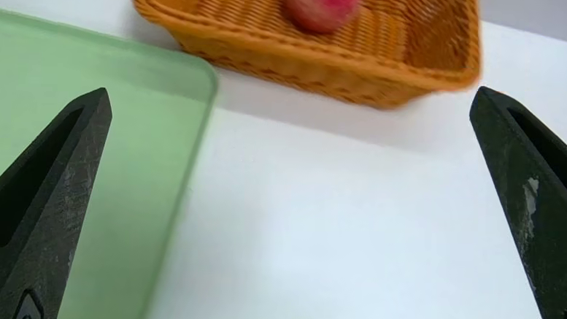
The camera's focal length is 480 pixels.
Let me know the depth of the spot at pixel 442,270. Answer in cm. 39.6 cm
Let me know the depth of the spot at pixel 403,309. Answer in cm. 37.4 cm
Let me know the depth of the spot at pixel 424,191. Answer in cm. 43.0 cm
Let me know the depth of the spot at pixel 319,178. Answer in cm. 41.7 cm
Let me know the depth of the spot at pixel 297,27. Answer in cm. 48.2 cm
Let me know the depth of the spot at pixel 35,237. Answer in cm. 7.4 cm
